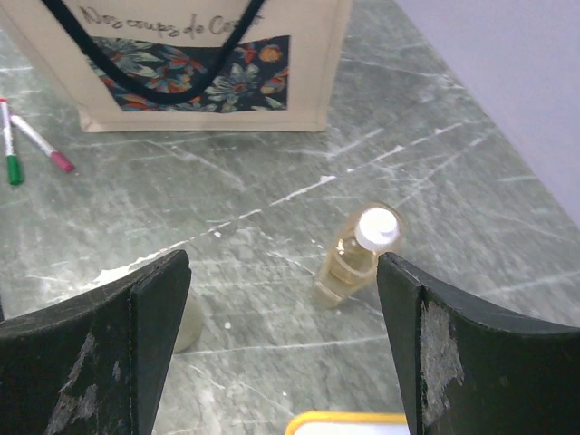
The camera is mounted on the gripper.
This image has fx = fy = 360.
How far should I advance the hand so its fingertips are level with the canvas bag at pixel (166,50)?
A) 478 mm B) 286 mm C) 171 mm D) 102 mm
B)
The canvas bag sits on which side of the fingers, left or right?
A) right B) left
B)
